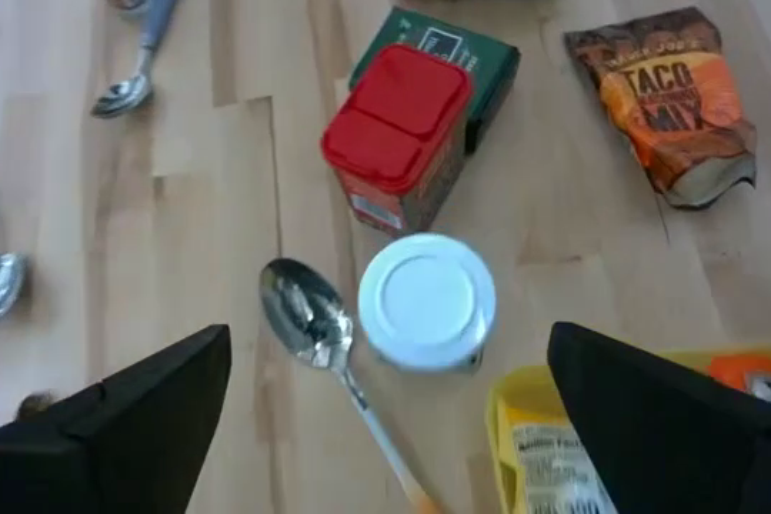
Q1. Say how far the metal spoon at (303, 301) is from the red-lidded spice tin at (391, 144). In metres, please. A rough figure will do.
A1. 0.09 metres

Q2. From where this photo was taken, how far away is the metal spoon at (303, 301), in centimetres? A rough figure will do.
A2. 24 centimetres

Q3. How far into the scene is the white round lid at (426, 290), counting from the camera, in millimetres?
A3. 150 millimetres

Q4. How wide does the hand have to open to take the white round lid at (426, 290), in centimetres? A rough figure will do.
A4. 4 centimetres

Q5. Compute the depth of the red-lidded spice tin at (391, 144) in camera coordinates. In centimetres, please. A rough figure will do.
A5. 19 centimetres

